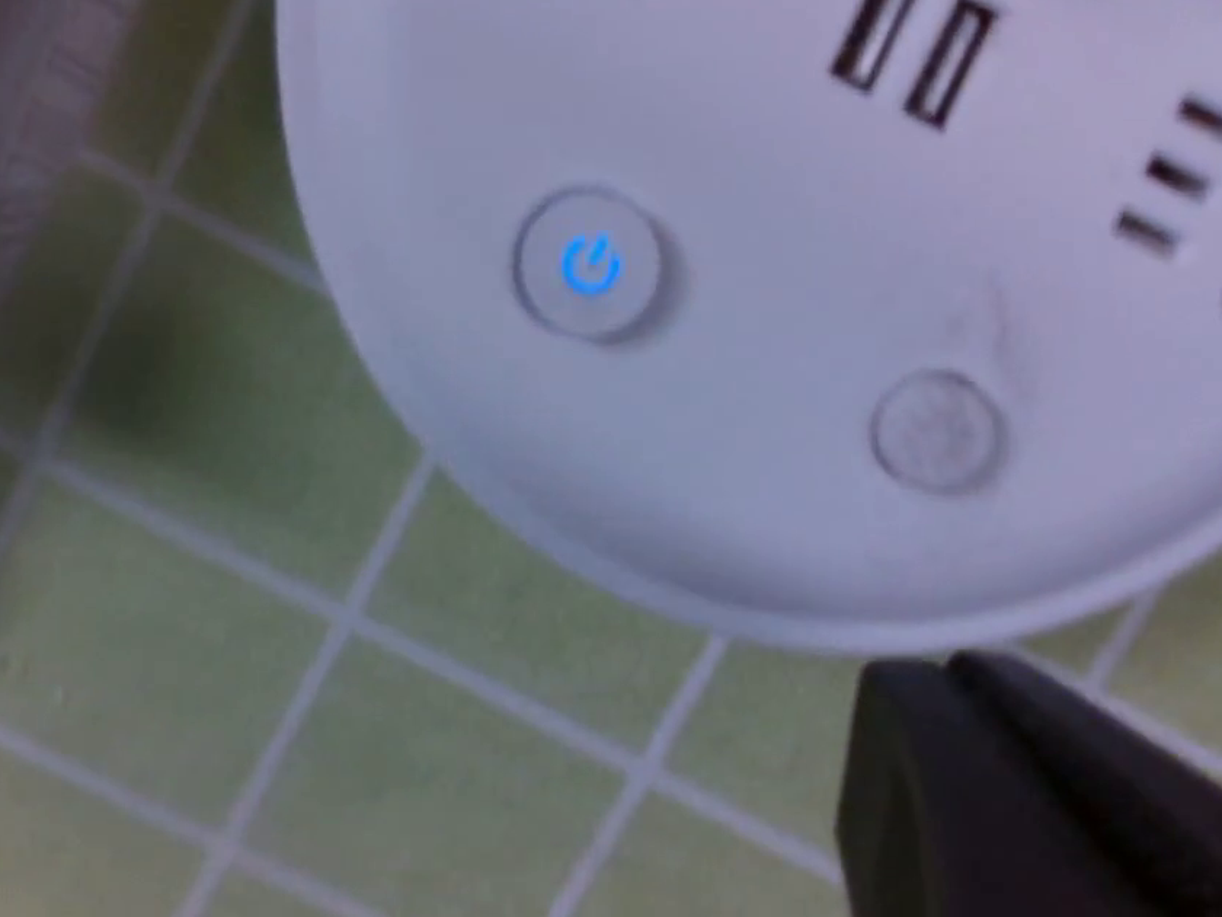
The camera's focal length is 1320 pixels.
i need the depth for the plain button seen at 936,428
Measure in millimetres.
It's about 149 mm away.

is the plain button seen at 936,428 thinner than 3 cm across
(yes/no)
yes

